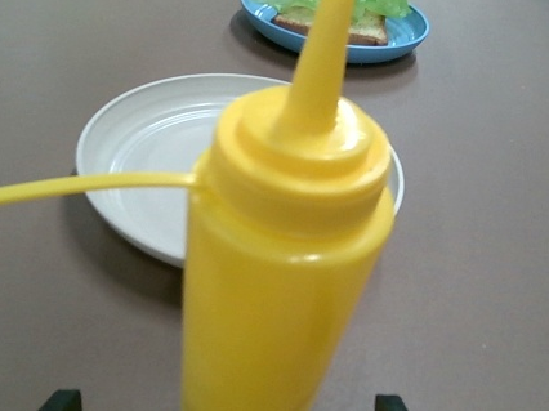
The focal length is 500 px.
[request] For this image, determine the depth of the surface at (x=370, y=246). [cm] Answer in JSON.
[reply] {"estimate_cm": 10.2}
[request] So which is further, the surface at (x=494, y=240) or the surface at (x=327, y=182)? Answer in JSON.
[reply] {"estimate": "surface at (x=494, y=240)"}
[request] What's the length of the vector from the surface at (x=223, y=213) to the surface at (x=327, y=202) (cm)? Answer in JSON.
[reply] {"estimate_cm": 2.1}
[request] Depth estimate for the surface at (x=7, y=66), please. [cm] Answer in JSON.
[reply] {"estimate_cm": 40.3}
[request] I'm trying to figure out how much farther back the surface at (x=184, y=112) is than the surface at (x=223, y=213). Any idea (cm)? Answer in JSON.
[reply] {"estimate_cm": 26.3}
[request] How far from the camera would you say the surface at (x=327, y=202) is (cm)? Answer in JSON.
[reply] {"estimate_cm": 9.3}
